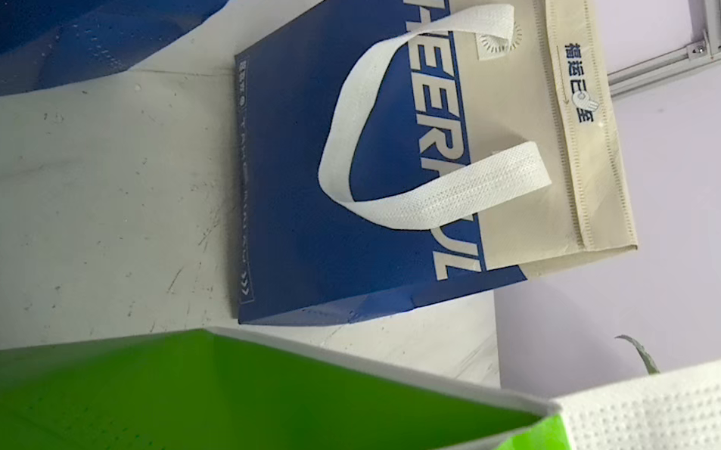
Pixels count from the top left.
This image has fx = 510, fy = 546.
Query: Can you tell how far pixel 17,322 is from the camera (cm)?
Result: 29.4 cm
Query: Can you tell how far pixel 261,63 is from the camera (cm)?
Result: 40.4 cm
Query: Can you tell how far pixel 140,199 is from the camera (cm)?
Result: 35.6 cm
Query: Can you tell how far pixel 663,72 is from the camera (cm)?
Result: 70.4 cm
